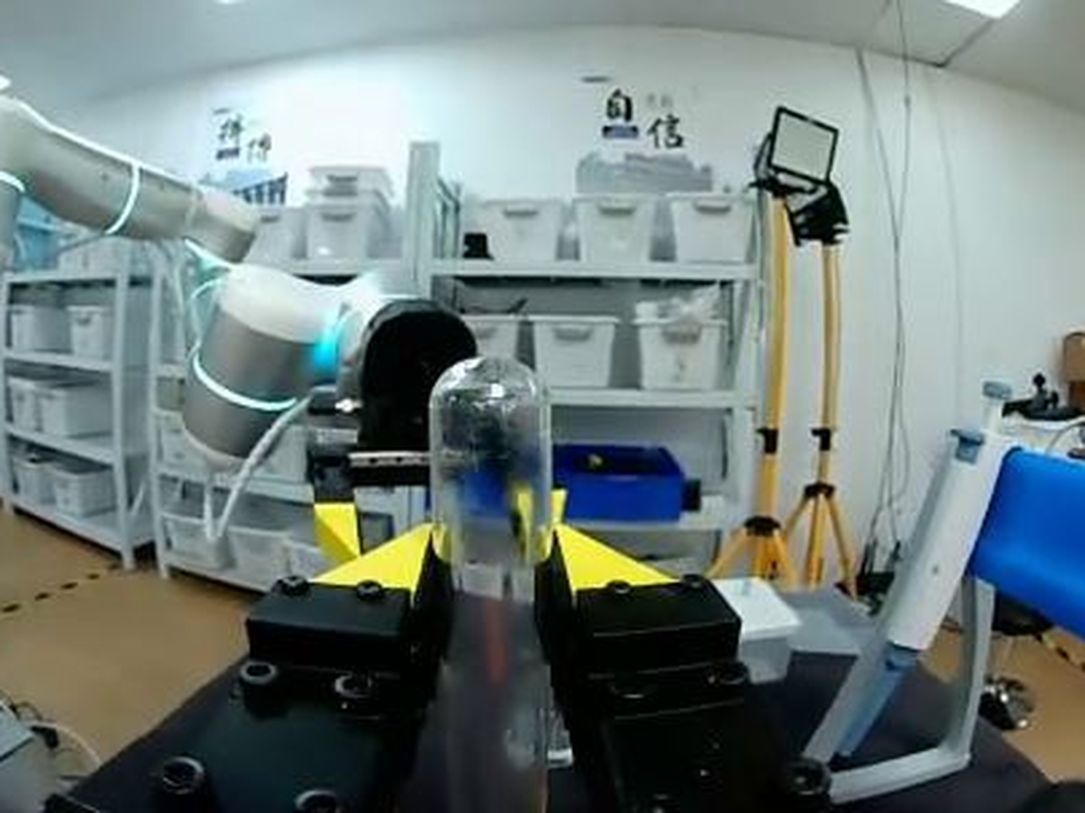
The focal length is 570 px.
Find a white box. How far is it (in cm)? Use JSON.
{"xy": [573, 344], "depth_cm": 182.6}
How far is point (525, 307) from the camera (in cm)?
226.8
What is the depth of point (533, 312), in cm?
226.2
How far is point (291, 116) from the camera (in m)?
2.633
